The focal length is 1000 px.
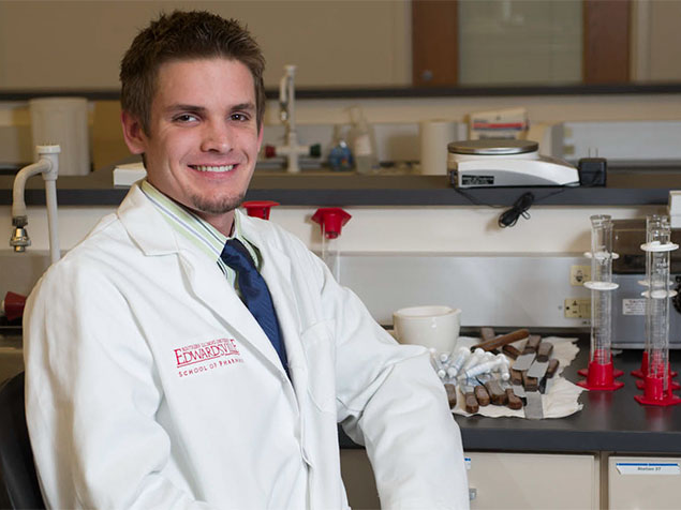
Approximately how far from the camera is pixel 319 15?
5.26 metres

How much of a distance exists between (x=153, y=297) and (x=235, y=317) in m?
0.12

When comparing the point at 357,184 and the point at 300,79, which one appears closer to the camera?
the point at 357,184

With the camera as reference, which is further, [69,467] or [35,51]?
[35,51]

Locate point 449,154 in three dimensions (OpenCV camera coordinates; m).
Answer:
(0.23, -0.21, 2.07)

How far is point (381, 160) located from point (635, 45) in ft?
5.90

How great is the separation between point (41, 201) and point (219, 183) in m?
0.83

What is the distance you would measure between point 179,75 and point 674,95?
344 centimetres

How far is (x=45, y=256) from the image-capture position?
6.77 ft

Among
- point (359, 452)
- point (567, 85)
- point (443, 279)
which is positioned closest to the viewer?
point (359, 452)

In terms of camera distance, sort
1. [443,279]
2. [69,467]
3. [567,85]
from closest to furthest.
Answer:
[69,467], [443,279], [567,85]

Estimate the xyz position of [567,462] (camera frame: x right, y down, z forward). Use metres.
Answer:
(0.36, 0.32, 1.57)

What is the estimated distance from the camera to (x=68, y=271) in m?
1.23

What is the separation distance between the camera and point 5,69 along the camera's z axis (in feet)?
17.7

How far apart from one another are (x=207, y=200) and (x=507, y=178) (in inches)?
32.5

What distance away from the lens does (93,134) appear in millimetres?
4358

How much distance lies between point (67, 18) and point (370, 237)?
149 inches

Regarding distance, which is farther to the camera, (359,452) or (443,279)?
(443,279)

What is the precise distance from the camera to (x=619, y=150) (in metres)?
4.18

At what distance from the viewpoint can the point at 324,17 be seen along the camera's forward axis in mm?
5257

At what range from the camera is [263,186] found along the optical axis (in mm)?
2078

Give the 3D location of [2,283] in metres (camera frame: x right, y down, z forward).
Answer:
(-0.70, 0.06, 2.06)

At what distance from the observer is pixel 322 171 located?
4183 millimetres
